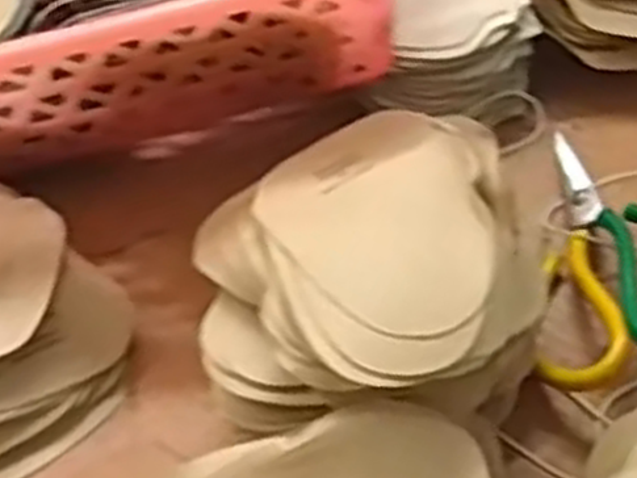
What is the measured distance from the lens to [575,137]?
632 millimetres

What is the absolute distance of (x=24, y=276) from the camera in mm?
546

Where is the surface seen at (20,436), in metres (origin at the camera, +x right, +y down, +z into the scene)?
(-0.139, 0.093, 0.537)

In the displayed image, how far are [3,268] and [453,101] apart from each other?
26.2 cm

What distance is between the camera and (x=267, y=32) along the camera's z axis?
534mm

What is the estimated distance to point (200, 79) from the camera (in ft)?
1.890

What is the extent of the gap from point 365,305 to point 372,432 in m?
0.053

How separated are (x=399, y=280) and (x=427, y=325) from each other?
27 mm

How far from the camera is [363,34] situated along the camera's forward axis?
0.551m

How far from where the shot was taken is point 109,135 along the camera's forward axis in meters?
0.608

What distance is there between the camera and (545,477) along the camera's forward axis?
48.3 centimetres

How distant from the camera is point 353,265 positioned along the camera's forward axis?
47.4 centimetres

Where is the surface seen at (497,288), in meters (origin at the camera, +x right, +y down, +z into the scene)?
(0.078, 0.021, 0.449)

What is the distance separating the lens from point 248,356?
509 millimetres

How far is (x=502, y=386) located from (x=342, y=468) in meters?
0.097

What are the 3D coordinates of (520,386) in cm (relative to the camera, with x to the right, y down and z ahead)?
(10.1, 7.3, 51.4)
